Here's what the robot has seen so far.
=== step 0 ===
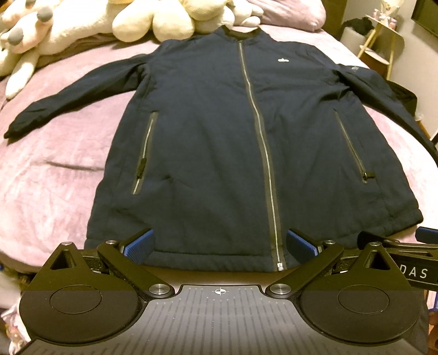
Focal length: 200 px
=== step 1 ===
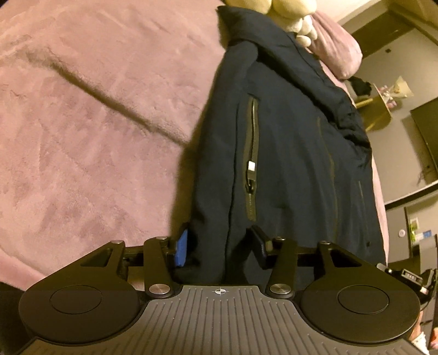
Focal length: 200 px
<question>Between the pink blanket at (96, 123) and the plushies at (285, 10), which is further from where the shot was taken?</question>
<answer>That's the plushies.</answer>
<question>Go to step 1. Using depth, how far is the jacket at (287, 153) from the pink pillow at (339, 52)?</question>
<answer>That's roughly 94.1 centimeters.</answer>
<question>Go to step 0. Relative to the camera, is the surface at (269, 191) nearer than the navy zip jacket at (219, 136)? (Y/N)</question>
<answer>Y</answer>
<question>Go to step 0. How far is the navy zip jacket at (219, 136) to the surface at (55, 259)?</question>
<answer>Roughly 27.0 centimeters.</answer>
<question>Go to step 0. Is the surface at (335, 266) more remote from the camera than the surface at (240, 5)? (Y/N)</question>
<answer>N</answer>
